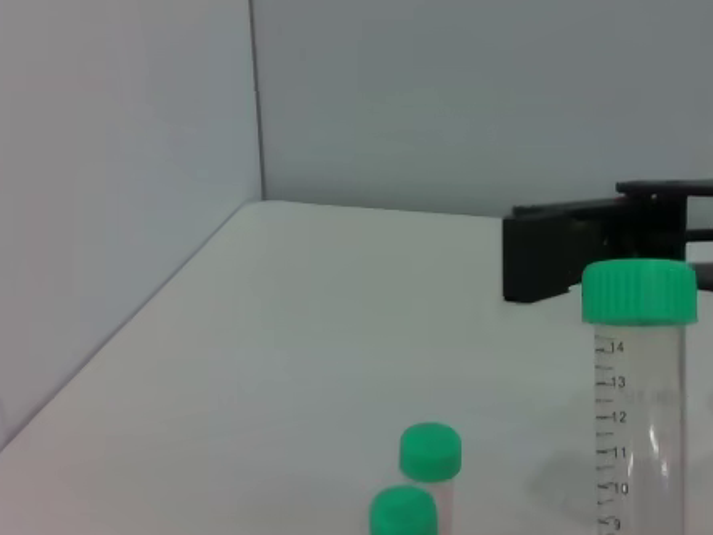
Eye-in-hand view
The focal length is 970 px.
The surface at (226, 295) sits 67.1 cm from the camera.
The surface at (74, 425) has a depth from the camera of 53.4 cm.
The surface at (571, 311) sits 65.4 cm from the camera.
The distance between the lens and the surface at (193, 92) is 68.3 cm.
Seen from the camera, the surface at (555, 364) lies at a depth of 59.1 cm.
Looking through the camera, the surface at (279, 298) is about 67.0 cm away.
The range from the camera to the surface at (579, 319) is 64.2 cm.
